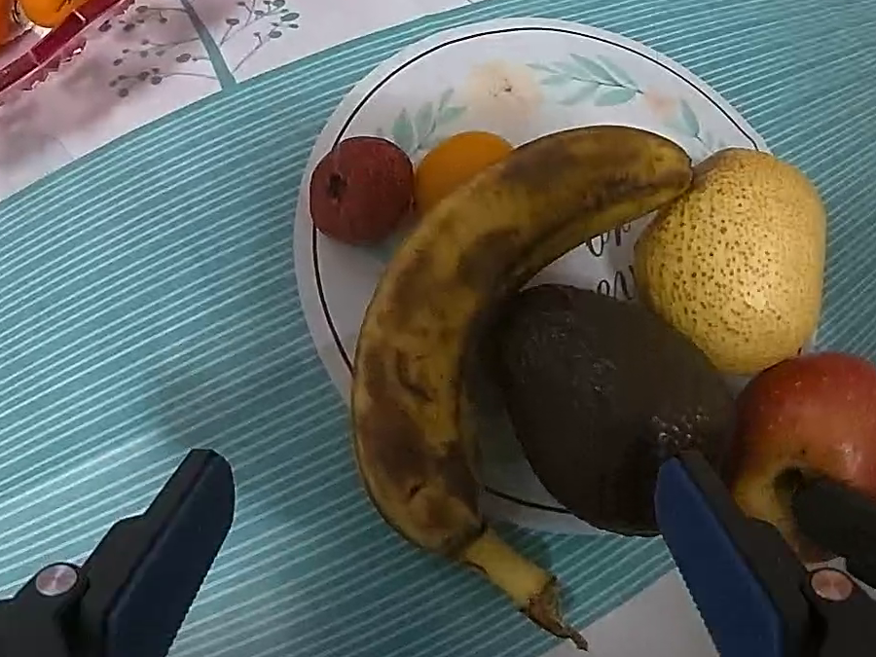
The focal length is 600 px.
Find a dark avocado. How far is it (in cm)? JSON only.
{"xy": [605, 387], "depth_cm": 14.6}
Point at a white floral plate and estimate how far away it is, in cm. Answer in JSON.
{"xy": [519, 80], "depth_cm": 22.8}
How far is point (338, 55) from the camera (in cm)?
22.4
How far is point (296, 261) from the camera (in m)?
0.195
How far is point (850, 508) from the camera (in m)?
0.117
